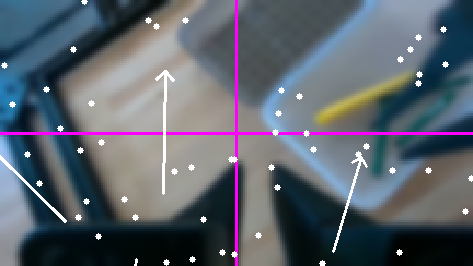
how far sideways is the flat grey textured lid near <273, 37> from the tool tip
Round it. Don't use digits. right by three centimetres
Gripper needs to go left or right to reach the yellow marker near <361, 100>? right
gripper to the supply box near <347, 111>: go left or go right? right
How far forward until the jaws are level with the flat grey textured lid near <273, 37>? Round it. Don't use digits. twenty-one centimetres
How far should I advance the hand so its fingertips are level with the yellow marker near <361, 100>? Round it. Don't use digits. fourteen centimetres
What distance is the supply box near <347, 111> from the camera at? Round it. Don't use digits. twenty-four centimetres
